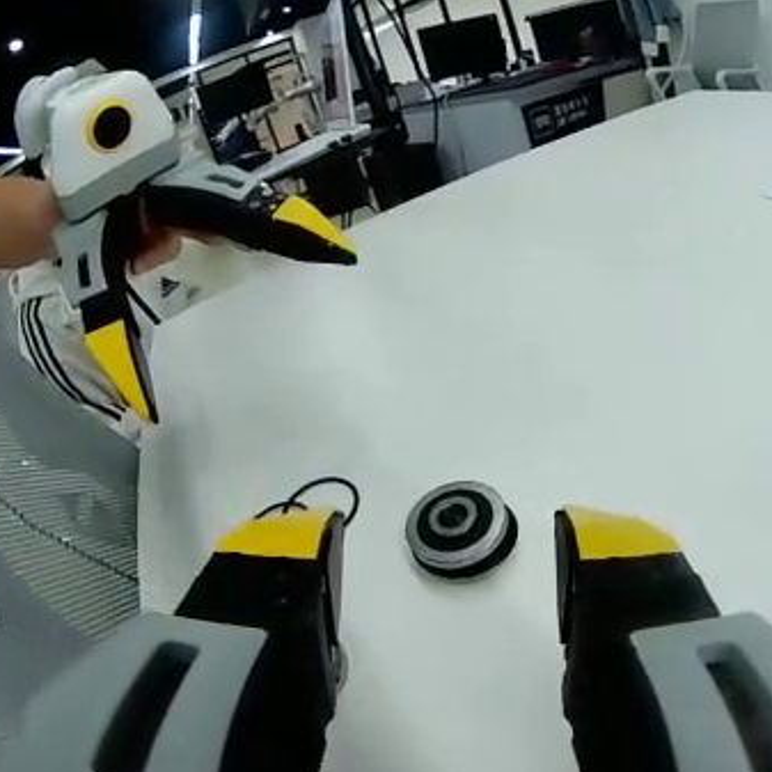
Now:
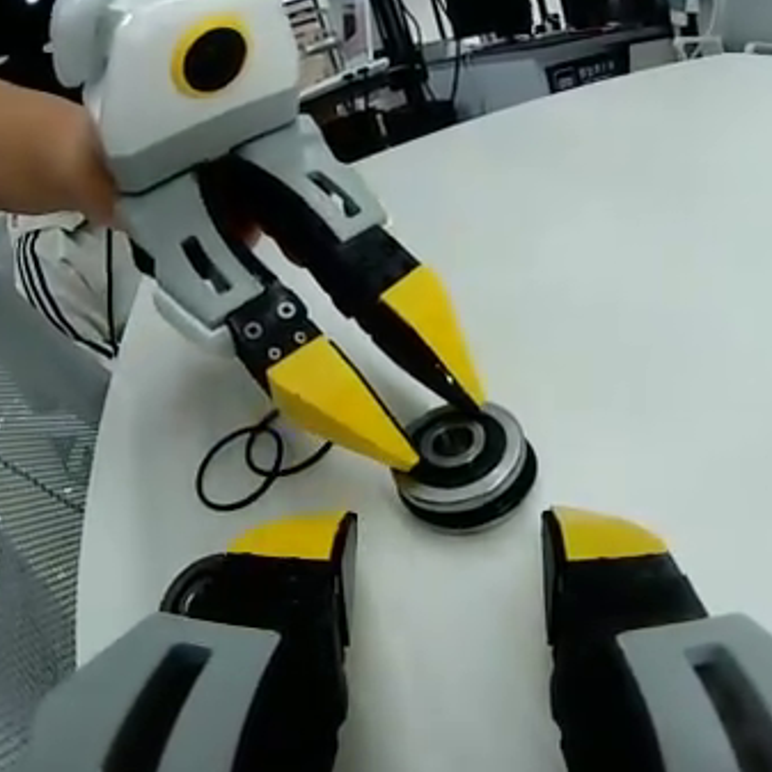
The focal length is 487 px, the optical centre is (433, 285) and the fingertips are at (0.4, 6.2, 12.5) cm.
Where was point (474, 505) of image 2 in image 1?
[472, 561]
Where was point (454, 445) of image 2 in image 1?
[454, 518]
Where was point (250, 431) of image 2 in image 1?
[282, 504]
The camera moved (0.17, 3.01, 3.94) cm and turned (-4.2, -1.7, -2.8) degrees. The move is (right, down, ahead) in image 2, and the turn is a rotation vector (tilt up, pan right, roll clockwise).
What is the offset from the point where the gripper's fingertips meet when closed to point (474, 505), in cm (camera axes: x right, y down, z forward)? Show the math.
In image 1: (472, 561)
Lens distortion: too large to triangulate
Depth ≈ 12.7 cm
Right of the camera ≈ 1.2 cm
Down from the camera ≈ 6.2 cm
Offset = (right, down, depth) - fingertips = (1.2, 6.2, 12.7) - (0.4, 6.2, 12.5) = (0.8, 0.0, 0.2) cm
Between the fingers? yes
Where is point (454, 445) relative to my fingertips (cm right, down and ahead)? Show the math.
In image 1: (454, 518)
Lens distortion: too large to triangulate
Depth ≈ 14.1 cm
Right of the camera ≈ 0.6 cm
Down from the camera ≈ 4.8 cm
Offset = (right, down, depth) - fingertips = (0.6, 4.8, 14.1) - (0.4, 6.2, 12.5) = (0.2, -1.4, 1.6) cm
Between the fingers? no
